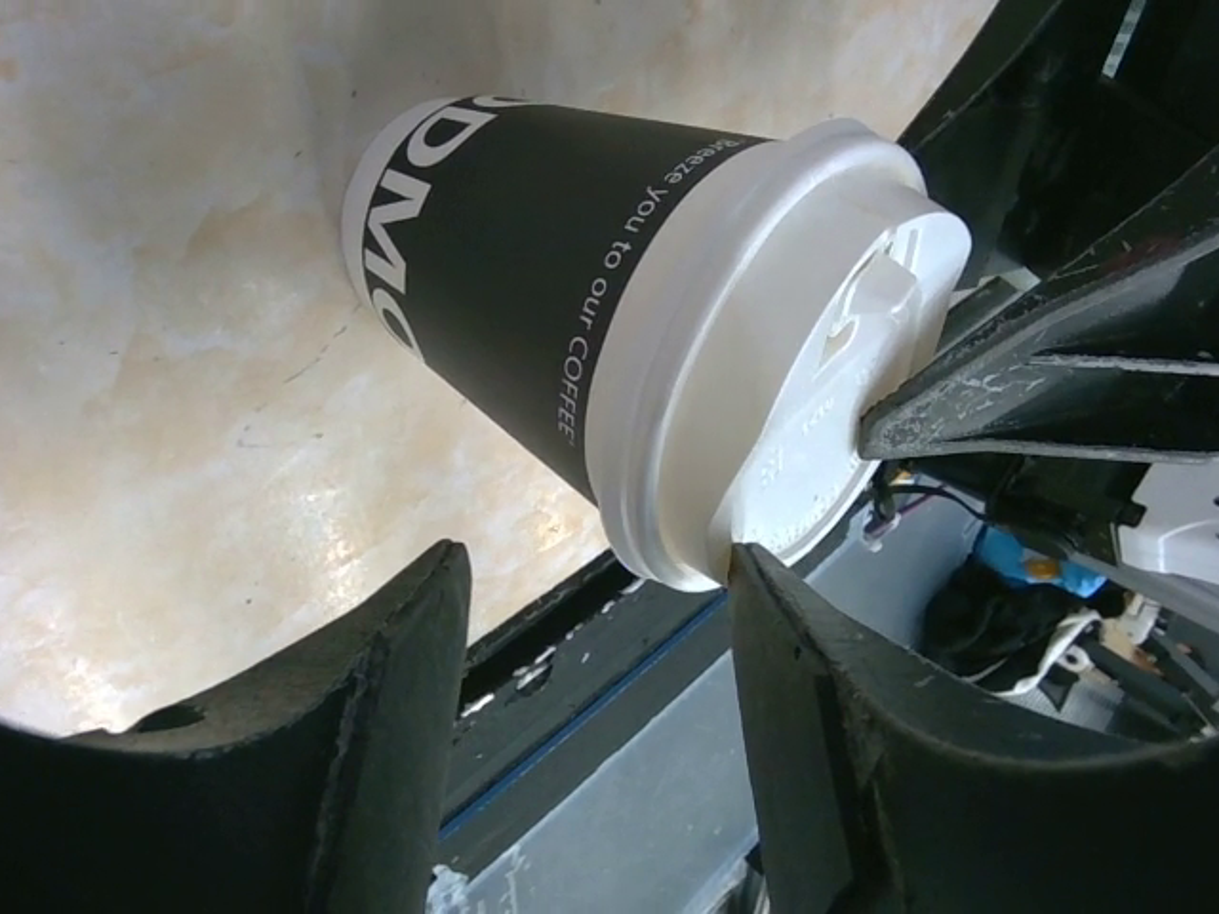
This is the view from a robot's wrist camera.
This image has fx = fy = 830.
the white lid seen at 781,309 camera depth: 12.0cm
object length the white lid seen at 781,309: 7.9cm
